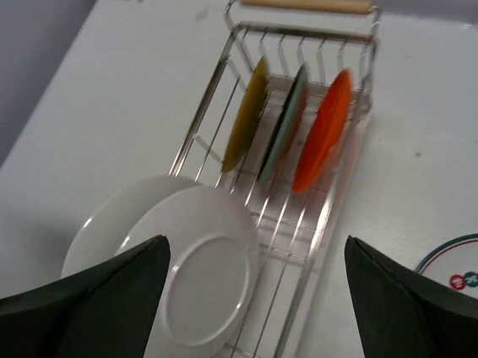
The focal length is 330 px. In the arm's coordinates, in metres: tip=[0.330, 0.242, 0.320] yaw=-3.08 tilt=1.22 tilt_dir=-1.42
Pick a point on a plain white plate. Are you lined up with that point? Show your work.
Plain white plate: pixel (96, 242)
Where the gripper would land, going straight down: (322, 292)
Error right in the picture ~ -0.170 m
Error up in the picture ~ 0.028 m
Picture right, in the arm's axes = (cos(yaw), sin(yaw)) = (cos(-3.08), sin(-3.08)) = (-0.998, -0.062)
Picture up, in the arm's axes = (-sin(yaw), cos(yaw)) = (0.062, -0.998)
Move = error right * picture right + error up * picture up = -0.170 * (-0.998, -0.062) + 0.028 * (0.062, -0.998) = (0.171, -0.017) m
Target = tip + move = (0.330, 0.242) + (0.171, -0.017) = (0.501, 0.225) m
Distance to move = sqrt(0.171**2 + (-0.017)**2) = 0.172 m
Lined up (within 0.02 m)? 0.172 >= 0.02, so no
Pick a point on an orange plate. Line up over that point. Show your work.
Orange plate: pixel (329, 124)
Where the gripper would land, going straight down: (322, 292)
Error right in the picture ~ 0.031 m
Error up in the picture ~ 0.142 m
Picture right, in the arm's axes = (cos(yaw), sin(yaw)) = (cos(-3.08), sin(-3.08)) = (-0.998, -0.062)
Picture up, in the arm's axes = (-sin(yaw), cos(yaw)) = (0.062, -0.998)
Move = error right * picture right + error up * picture up = 0.031 * (-0.998, -0.062) + 0.142 * (0.062, -0.998) = (-0.022, -0.144) m
Target = tip + move = (0.330, 0.242) + (-0.022, -0.144) = (0.308, 0.098) m
Distance to move = sqrt((-0.022)**2 + (-0.144)**2) = 0.146 m
Lined up already (within 0.02 m)? 0.146 >= 0.02, so no
